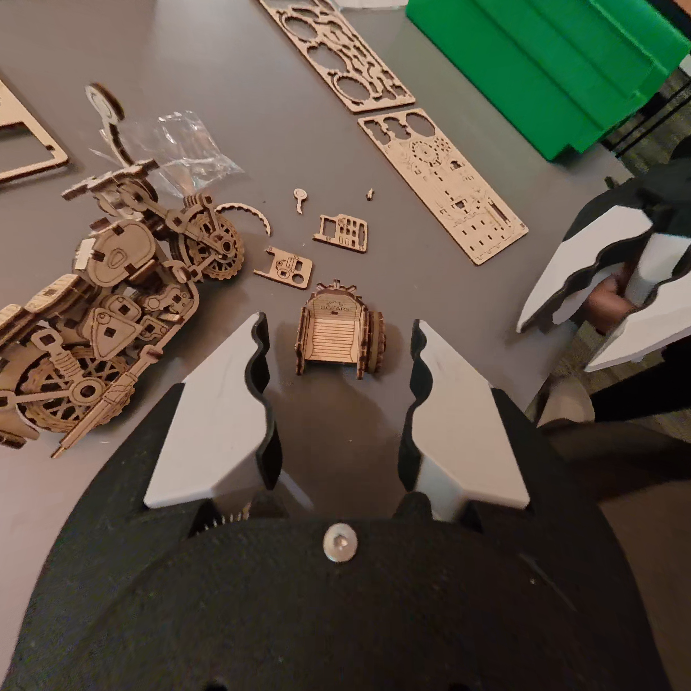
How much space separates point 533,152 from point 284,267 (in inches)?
14.12

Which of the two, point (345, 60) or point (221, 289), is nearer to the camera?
point (221, 289)

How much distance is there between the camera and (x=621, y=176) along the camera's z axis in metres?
0.402

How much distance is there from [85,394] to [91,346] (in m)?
0.020

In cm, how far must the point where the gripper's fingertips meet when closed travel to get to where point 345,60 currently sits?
29.4

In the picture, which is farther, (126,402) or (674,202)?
(674,202)

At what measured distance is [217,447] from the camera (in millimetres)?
71

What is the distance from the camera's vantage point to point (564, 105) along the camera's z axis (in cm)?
30.8

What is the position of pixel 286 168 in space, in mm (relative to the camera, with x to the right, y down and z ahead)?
(-43, -129, 212)

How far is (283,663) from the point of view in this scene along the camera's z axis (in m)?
0.038

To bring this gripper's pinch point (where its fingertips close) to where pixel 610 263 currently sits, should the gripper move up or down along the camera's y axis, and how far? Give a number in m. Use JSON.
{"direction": "up", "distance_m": 0.034}

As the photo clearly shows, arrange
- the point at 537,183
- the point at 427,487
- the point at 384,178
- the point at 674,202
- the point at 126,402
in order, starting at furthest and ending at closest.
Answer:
1. the point at 537,183
2. the point at 384,178
3. the point at 674,202
4. the point at 126,402
5. the point at 427,487

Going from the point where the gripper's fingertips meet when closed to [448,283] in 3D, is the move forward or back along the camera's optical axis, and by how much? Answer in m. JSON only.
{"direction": "forward", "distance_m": 0.070}

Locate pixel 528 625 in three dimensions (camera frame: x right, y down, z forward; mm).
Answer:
(26, 40, 41)

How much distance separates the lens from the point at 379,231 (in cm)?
21.9

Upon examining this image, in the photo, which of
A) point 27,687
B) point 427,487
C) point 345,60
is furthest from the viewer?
point 345,60

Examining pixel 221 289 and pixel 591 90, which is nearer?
pixel 221 289

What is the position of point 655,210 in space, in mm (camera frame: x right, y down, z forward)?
(175, -76, 164)

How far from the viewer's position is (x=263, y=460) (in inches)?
2.73

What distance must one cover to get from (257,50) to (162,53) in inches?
3.13

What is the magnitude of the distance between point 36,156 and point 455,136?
1.101 feet

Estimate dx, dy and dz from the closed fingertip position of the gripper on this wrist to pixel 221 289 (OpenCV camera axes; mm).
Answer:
(-70, -17, 11)

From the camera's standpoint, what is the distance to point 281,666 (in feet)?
0.125

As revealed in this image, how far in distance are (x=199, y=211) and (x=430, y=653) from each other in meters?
0.171

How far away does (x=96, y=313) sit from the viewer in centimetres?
10.5

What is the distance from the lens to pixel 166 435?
74 mm

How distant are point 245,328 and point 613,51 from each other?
412 mm
